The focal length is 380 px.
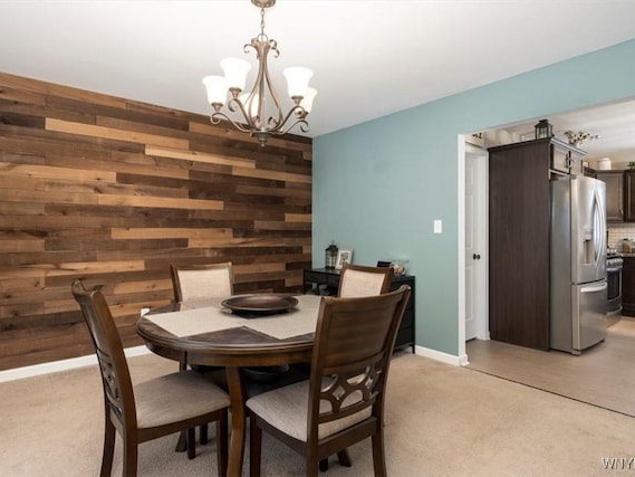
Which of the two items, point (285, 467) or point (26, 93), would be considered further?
point (26, 93)

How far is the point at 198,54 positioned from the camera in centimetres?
262

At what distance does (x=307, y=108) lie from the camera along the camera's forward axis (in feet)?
7.06

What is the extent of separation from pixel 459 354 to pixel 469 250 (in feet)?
3.99

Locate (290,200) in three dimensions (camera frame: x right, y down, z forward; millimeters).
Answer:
(-329, -464, 4683)

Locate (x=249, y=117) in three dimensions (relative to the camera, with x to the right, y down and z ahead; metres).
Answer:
(-0.39, -0.69, 2.20)

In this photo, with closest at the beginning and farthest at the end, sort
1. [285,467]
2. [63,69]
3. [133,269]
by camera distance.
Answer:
[285,467] < [63,69] < [133,269]

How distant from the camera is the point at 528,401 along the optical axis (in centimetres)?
264

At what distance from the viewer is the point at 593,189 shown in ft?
12.7

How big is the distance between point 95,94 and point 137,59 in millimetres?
880

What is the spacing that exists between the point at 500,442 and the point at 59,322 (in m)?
3.33

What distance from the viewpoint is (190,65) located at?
2792 millimetres

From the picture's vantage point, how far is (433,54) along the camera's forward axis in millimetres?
2628

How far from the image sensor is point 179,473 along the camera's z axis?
182cm

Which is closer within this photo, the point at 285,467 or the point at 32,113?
the point at 285,467

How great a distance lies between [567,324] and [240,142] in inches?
148

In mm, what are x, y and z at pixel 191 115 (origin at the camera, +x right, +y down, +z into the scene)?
(-1270, -1235, 3837)

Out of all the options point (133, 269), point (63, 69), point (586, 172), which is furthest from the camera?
point (586, 172)

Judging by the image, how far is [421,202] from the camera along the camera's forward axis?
12.1ft

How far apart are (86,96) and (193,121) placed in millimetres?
945

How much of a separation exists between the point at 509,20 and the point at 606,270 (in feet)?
10.9

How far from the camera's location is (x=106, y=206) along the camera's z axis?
11.0ft

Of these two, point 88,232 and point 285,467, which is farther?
point 88,232
